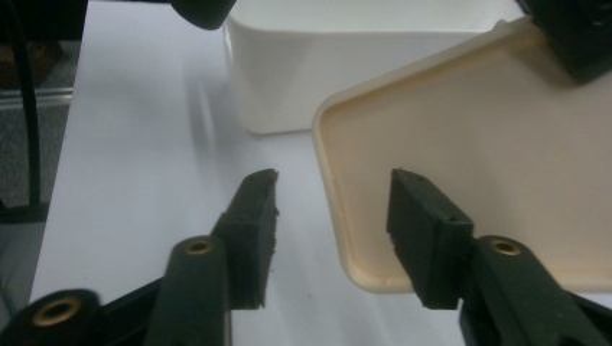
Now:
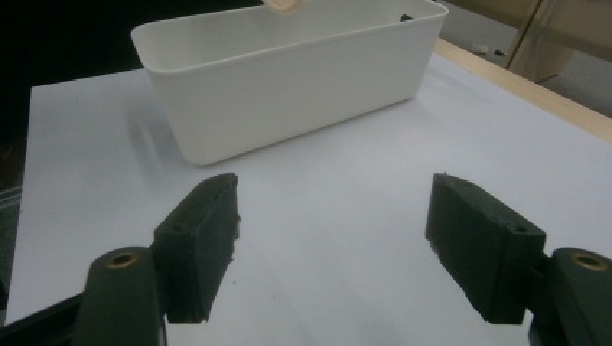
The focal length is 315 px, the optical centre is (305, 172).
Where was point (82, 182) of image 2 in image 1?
[130, 122]
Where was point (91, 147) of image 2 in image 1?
[142, 85]
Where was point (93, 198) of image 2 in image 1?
[138, 142]
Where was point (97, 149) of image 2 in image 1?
[148, 88]
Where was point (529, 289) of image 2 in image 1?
on the gripper
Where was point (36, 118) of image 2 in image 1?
[89, 39]
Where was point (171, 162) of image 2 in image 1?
[222, 121]
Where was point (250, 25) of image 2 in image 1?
out of view
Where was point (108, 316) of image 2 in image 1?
on the gripper
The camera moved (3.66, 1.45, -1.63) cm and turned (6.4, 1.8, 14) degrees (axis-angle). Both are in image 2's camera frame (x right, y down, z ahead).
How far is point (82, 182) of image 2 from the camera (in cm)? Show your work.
Match in image 1: (130, 122)
Lens distortion: small
Corrected for the turn = (130, 122) rotated by (-6.4, -1.8, -14) degrees = (115, 202)
Parallax in x = 115 - 82 = 33 px
Pixels from centre = 115 - 305 = -190 px
Depth = (focal length * move right - pixels from centre * move ahead) / parallax = (315 * 3.66 - (-190) * (-1.63)) / 33 = (1152.9 - 309.7) / 33 = 843.2 / 33 = 25.6 cm
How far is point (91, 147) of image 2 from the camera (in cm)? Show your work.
Match in image 1: (142, 85)
Lens distortion: small
Corrected for the turn = (142, 85) rotated by (-6.4, -1.8, -14) degrees = (120, 163)
Parallax in x = 120 - 91 = 29 px
Pixels from centre = 120 - 305 = -185 px
Depth = (focal length * move right - pixels from centre * move ahead) / parallax = (315 * 3.66 - (-185) * (-1.63)) / 29 = (1152.9 - 301.55) / 29 = 851.35 / 29 = 29.4 cm
